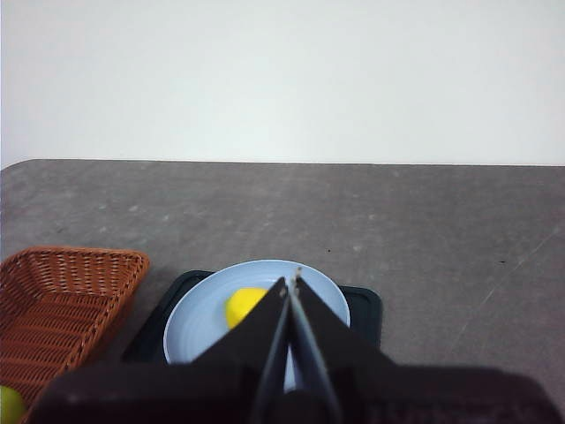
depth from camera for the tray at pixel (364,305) About 47.4 centimetres
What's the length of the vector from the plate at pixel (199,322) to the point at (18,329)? About 21.9 centimetres
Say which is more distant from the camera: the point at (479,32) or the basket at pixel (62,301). The point at (479,32)
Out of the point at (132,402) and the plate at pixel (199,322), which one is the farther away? The plate at pixel (199,322)
